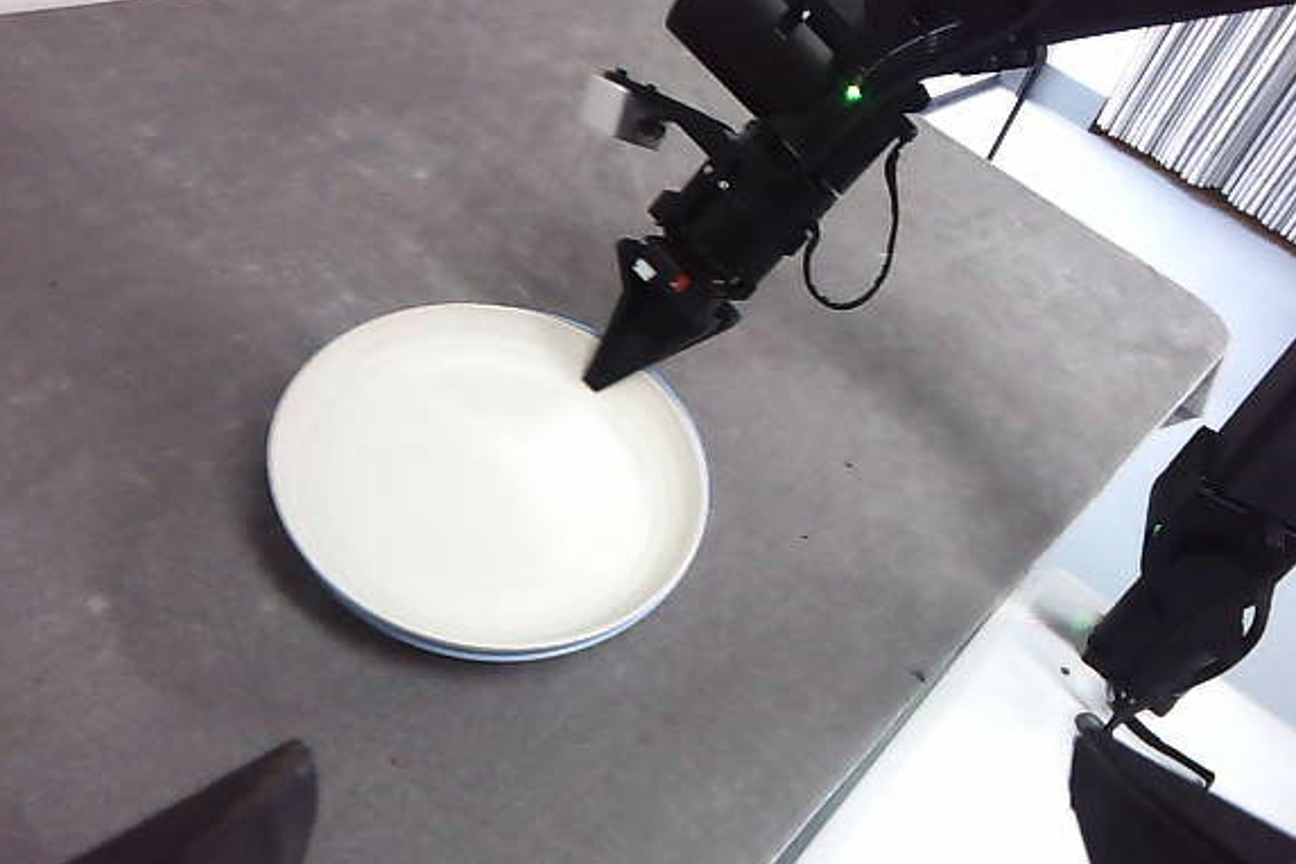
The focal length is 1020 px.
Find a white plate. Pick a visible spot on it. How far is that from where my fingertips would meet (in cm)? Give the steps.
Where the fingertips would meet: pixel (706, 763), depth ≈ 12.3 cm
White plate: pixel (491, 510), depth ≈ 52.8 cm
Ahead = object depth - fingertip depth = 52.8 - 12.3 = 40.5 cm
Right of the fingertips ≈ -10.7 cm
Down from the fingertips ≈ -3.3 cm
Straight-line distance = sqrt(ahead^2 + right^2 + down^2) = sqrt(40.5^2 + (-10.7)^2 + (-3.3)^2) = 42.0 cm
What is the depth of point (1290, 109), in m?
2.96
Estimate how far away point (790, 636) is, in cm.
55.8
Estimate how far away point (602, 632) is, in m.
0.49
